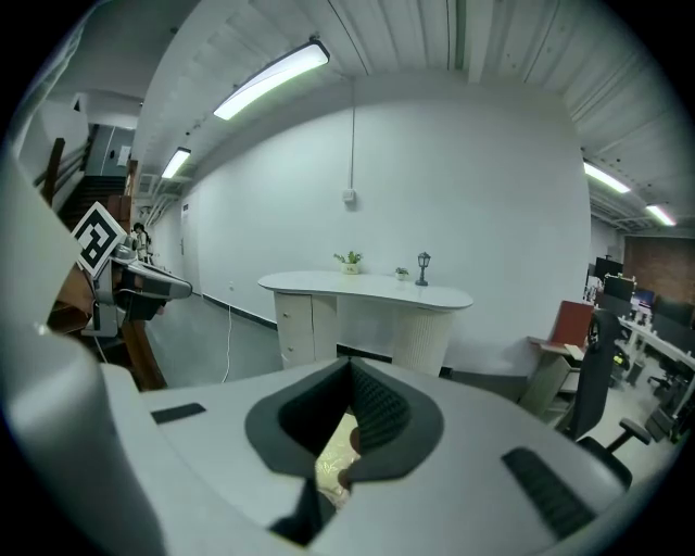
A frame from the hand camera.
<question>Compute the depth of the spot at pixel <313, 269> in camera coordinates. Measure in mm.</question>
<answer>1445mm</answer>
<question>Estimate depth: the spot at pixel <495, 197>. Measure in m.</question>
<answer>0.820m</answer>
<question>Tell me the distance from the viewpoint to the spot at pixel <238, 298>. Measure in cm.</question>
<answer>202.6cm</answer>
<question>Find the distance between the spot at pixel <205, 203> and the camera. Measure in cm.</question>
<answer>213.9cm</answer>
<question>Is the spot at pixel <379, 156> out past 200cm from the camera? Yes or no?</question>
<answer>no</answer>
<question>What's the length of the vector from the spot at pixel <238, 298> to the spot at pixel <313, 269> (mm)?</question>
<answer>1407mm</answer>
